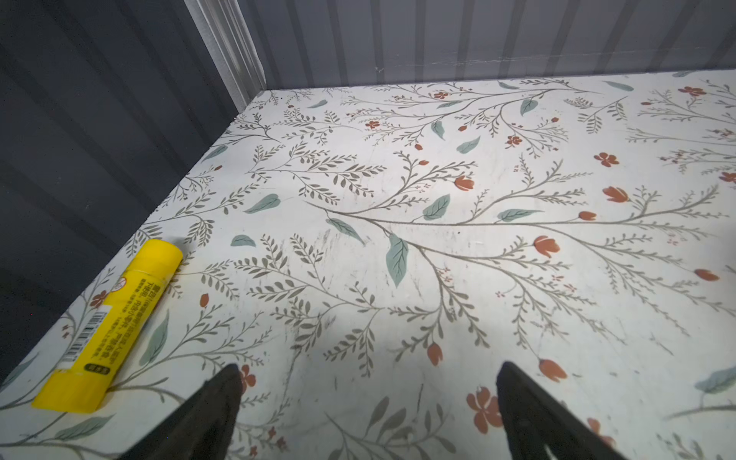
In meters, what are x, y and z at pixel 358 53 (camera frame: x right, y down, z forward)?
(-0.015, -0.236, 0.370)

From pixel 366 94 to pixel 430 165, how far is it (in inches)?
6.22

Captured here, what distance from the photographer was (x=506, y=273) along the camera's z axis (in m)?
0.163

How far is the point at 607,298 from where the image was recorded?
0.146m

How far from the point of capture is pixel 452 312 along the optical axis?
0.500 ft

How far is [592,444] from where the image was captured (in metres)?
0.060

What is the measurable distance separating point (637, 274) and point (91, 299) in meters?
0.366

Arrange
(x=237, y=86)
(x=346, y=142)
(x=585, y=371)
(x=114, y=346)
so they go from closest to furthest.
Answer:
(x=585, y=371)
(x=114, y=346)
(x=346, y=142)
(x=237, y=86)

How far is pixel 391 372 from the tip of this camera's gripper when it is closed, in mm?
49

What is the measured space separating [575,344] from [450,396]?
71 mm

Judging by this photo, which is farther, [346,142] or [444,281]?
[346,142]

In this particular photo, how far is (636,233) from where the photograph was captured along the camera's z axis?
16.8cm

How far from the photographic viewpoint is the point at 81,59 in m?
0.230

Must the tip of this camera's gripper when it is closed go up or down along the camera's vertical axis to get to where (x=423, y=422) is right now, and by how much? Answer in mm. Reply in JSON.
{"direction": "down", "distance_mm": 35}

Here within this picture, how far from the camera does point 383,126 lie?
28.3 cm

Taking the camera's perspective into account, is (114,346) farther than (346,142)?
No

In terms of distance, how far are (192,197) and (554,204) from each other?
313 mm

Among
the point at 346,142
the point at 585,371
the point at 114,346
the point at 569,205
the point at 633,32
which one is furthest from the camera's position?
the point at 633,32

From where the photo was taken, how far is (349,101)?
12.84 inches

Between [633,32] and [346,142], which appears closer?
[346,142]

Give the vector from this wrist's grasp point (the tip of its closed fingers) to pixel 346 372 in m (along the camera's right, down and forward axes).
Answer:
(-0.011, 0.021, 0.046)

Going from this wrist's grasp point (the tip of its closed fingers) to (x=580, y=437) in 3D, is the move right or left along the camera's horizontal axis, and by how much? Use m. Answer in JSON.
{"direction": "right", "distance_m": 0.052}

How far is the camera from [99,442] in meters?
0.135

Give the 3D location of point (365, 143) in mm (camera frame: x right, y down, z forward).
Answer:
(-3, -83, 267)

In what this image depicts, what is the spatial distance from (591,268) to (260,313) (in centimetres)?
20.9

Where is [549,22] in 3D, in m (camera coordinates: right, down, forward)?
(0.214, -0.229, 0.305)

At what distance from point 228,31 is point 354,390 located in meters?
0.448
